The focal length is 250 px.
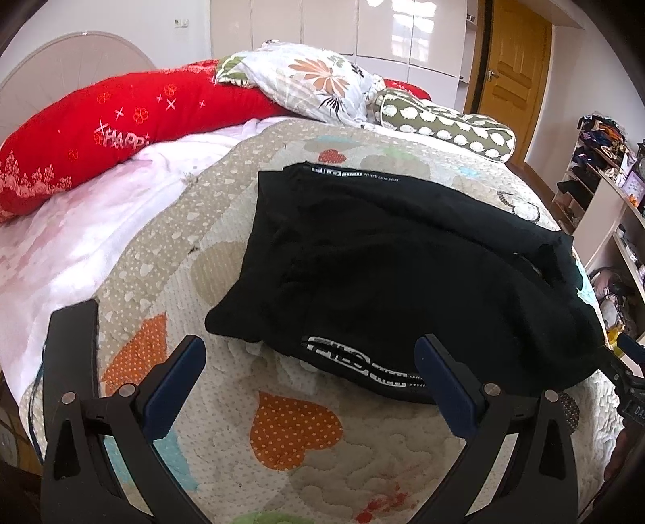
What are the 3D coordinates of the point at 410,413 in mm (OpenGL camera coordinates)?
(72, -108, -146)

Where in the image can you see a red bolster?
[101,133]

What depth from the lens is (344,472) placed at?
0.12 meters

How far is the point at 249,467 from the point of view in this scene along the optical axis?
0.12 m

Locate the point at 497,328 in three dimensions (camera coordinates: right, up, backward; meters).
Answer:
(0.169, -0.059, -0.174)

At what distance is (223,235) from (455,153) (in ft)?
1.85

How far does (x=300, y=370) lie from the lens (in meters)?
0.17

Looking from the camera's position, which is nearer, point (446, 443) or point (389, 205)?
point (446, 443)

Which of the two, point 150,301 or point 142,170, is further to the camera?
point 142,170

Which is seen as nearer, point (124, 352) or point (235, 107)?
point (124, 352)

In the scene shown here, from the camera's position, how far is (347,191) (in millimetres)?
311

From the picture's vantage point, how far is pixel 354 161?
393 millimetres

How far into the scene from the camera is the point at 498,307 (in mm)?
186

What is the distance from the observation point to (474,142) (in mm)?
496

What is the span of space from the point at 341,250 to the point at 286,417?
14.6 cm

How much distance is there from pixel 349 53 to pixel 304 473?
7.272 ft

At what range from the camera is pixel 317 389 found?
16.1cm

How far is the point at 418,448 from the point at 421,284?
0.449 feet
